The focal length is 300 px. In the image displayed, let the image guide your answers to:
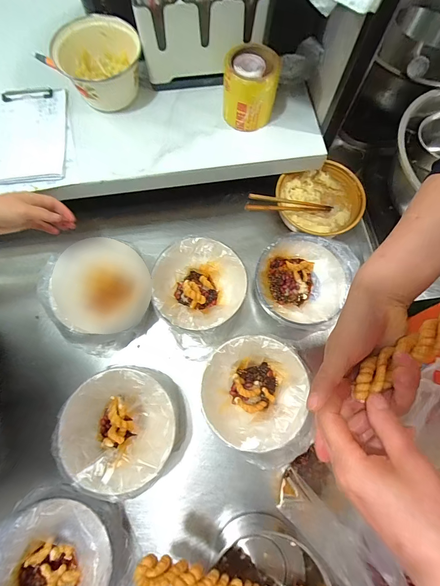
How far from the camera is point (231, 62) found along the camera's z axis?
20.44 inches

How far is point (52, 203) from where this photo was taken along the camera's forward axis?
52.7cm

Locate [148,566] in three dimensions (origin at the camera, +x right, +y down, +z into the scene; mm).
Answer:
(-81, 310, 341)

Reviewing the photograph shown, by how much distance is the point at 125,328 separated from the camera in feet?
1.773

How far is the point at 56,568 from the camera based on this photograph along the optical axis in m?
0.448

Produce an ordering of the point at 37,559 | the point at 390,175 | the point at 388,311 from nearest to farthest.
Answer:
the point at 388,311, the point at 37,559, the point at 390,175

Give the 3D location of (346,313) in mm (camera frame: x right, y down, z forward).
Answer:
(125, 20, 295)

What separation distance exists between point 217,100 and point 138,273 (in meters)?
0.389

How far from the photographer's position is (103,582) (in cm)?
41.2

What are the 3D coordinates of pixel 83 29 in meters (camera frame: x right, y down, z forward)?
(-0.262, -0.507, 0.577)

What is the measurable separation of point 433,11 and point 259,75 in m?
0.522

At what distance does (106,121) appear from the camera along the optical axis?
605mm

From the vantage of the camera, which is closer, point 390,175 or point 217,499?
point 217,499

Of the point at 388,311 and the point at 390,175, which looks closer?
the point at 388,311

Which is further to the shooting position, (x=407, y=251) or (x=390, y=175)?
(x=390, y=175)

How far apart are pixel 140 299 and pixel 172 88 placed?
44.7cm

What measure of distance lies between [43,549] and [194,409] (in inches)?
11.80

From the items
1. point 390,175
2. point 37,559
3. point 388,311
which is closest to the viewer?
point 388,311

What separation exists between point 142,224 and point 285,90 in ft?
1.393

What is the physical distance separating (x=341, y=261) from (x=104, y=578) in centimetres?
62.0

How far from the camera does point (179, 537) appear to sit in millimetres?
496

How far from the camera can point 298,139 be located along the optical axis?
0.600 metres

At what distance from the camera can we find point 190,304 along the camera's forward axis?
0.570 metres
